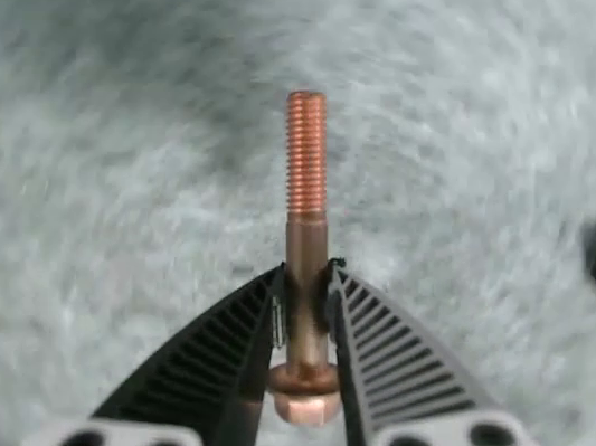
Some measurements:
Question: Work out how far the point at 419,352 is from the copper-coloured threaded bolt at 306,153. Answer in cm. Spell it out.
Answer: six centimetres

Question: distance camera the point at 96,100
Answer in cm. Spell it out.
Answer: sixteen centimetres

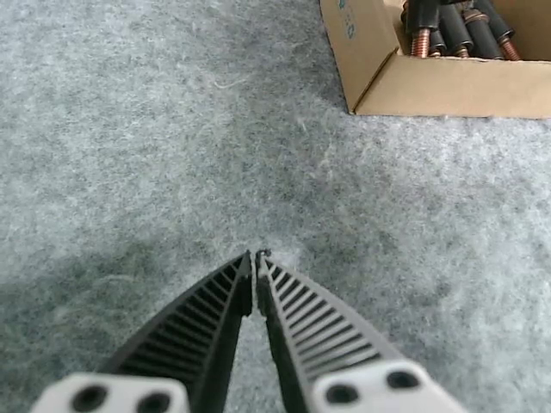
Question: Work out how far the sleeved bolts at 452,29 is from the point at 47,157. Answer in cm. Spell it out.
Answer: twenty-five centimetres

Question: distance camera the sleeved bolts at 452,29
Answer in cm. Spell it out.
Answer: twenty-six centimetres

